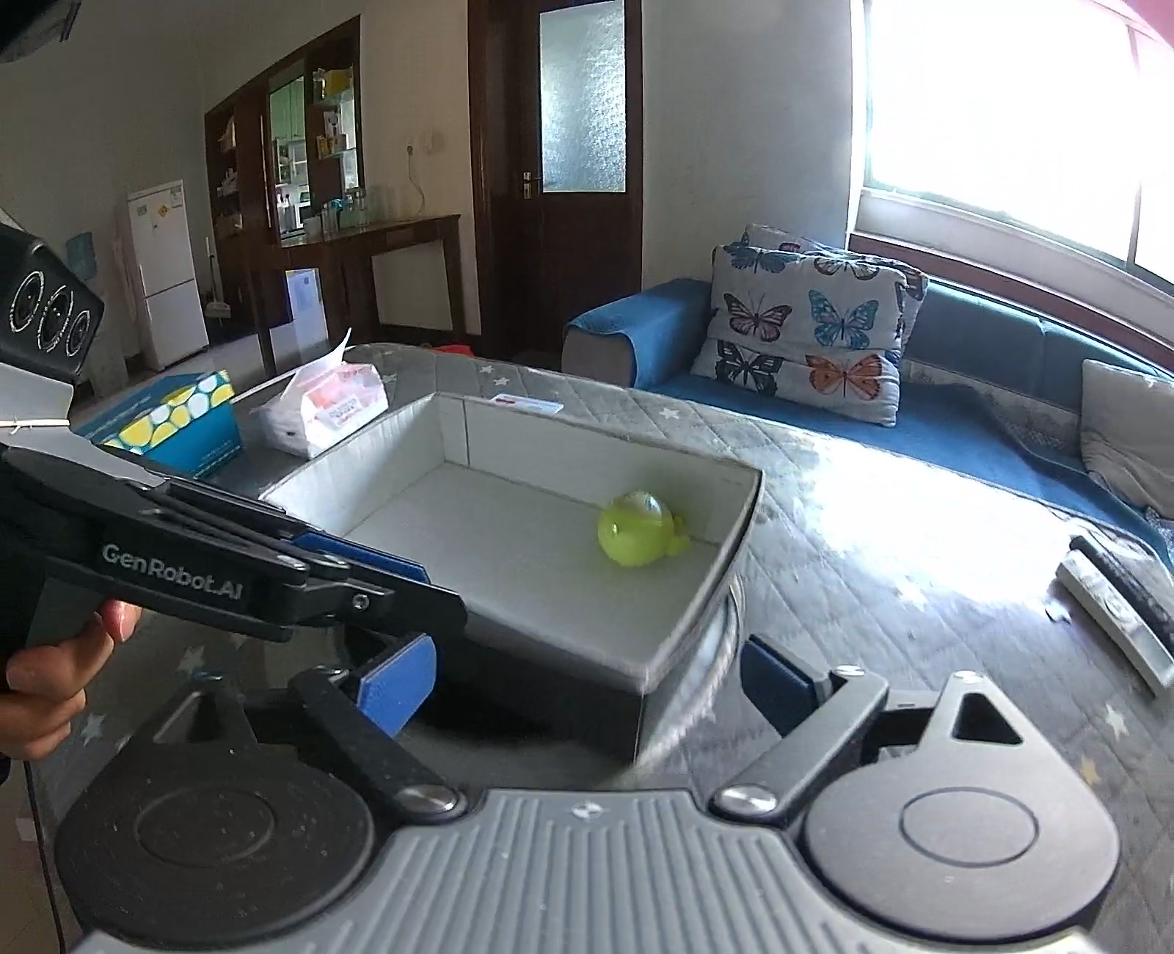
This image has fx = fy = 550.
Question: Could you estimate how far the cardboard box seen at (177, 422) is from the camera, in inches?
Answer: 16.8 inches

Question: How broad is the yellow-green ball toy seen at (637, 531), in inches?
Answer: 2.0 inches

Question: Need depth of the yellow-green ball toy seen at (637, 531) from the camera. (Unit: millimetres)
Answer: 337 millimetres

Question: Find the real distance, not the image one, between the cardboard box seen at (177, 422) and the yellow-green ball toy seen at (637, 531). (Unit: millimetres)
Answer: 459 millimetres

